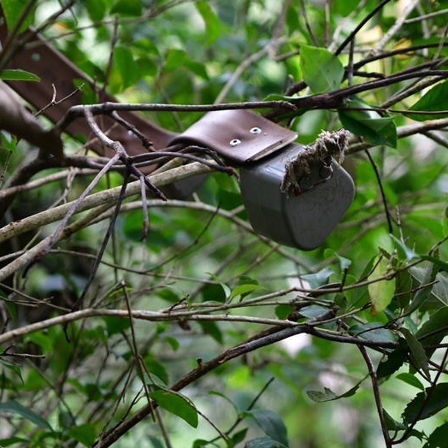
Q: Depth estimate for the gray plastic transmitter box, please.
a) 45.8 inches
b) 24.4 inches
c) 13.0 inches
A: b
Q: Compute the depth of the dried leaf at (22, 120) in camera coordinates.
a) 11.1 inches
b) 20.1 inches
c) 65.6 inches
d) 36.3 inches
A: b
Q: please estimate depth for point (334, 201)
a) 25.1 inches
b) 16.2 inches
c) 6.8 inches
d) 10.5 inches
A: a
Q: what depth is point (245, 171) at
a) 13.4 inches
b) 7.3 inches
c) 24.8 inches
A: c
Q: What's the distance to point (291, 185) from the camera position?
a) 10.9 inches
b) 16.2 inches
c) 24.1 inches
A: c
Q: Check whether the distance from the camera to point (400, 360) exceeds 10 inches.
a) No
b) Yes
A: b
